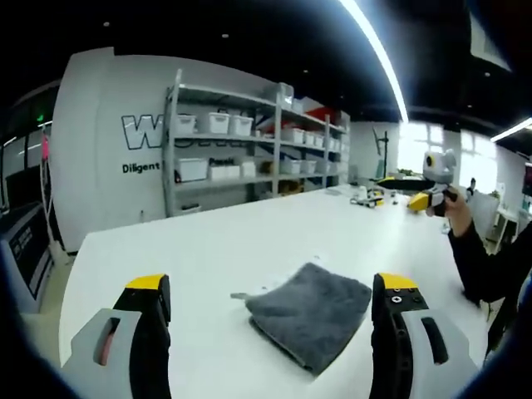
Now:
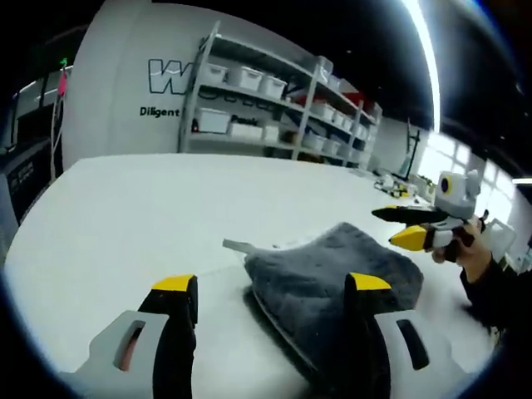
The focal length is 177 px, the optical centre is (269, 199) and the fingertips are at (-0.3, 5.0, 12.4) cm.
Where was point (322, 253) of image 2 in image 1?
[291, 288]
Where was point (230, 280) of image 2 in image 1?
[235, 318]
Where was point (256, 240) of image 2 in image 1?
[250, 287]
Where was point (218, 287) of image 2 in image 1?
[223, 325]
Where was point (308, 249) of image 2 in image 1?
[283, 288]
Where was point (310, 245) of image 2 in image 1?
[285, 284]
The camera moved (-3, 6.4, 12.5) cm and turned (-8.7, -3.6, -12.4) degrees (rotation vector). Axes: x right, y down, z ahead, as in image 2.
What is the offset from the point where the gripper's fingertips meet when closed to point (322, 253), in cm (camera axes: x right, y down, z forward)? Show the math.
Same point in image 1: (291, 288)
Lens distortion: too large to triangulate
Depth: about 18.7 cm
Right of the camera: about 6.0 cm
Down from the camera: about 6.1 cm
From the fingertips = (right, down, depth) - fingertips = (6.0, 6.1, 18.7) - (-0.3, 5.0, 12.4) = (6.3, 1.1, 6.3) cm
Between the fingers? no
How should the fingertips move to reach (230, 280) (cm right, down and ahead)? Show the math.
Same point in image 1: (235, 318)
Lens distortion: too large to triangulate
Depth: about 18.2 cm
Right of the camera: about -4.4 cm
Down from the camera: about 9.2 cm
From the fingertips = (right, down, depth) - fingertips = (-4.4, 9.2, 18.2) - (-0.3, 5.0, 12.4) = (-4.1, 4.2, 5.8) cm
Between the fingers? no
